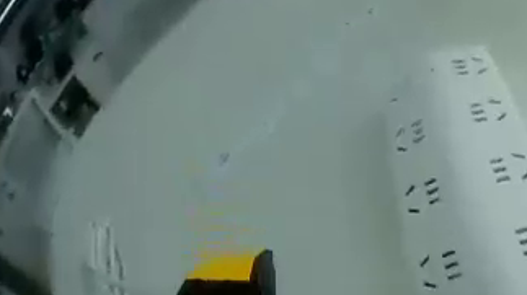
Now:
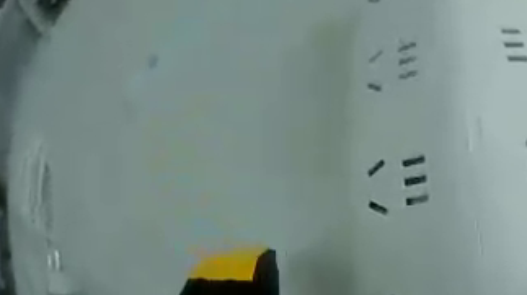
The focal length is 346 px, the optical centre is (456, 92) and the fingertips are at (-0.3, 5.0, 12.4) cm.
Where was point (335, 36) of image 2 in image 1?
[366, 136]
